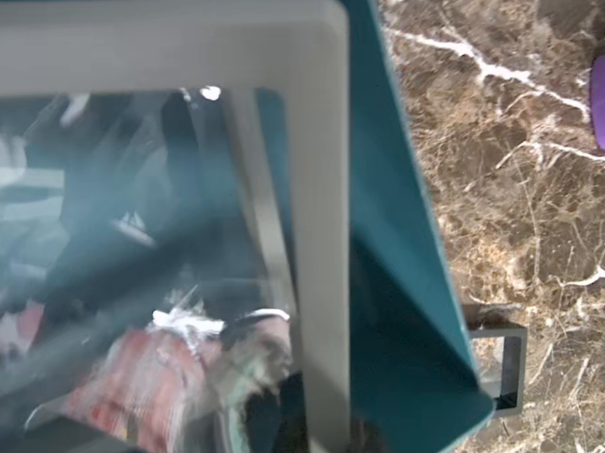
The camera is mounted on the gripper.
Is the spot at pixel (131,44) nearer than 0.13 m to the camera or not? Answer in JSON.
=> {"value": true}
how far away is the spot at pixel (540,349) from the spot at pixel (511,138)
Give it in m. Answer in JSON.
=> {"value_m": 0.185}
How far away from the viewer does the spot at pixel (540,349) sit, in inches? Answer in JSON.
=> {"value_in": 16.6}
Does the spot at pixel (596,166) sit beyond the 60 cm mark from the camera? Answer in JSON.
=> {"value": false}
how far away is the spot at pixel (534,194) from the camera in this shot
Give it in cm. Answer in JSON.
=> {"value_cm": 40.7}
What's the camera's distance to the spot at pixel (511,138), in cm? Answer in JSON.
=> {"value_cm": 39.2}
